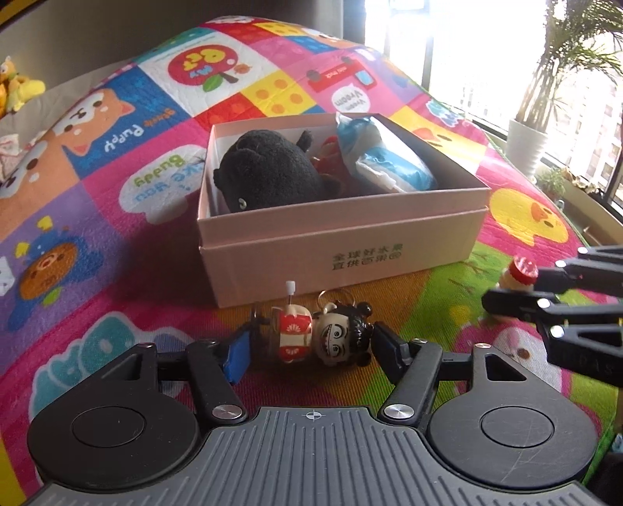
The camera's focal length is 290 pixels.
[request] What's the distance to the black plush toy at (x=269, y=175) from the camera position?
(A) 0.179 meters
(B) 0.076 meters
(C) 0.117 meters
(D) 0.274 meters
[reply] A
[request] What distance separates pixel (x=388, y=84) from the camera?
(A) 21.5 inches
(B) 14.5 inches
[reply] A
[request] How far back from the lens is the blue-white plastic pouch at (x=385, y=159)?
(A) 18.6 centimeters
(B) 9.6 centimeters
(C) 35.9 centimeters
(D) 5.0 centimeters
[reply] A
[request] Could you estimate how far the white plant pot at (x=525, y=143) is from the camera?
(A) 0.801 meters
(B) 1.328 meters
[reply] B
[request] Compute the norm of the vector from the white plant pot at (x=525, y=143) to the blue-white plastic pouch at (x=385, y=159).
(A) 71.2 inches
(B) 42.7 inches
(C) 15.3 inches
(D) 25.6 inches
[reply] A
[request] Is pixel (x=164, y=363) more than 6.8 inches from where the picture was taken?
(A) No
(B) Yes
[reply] A
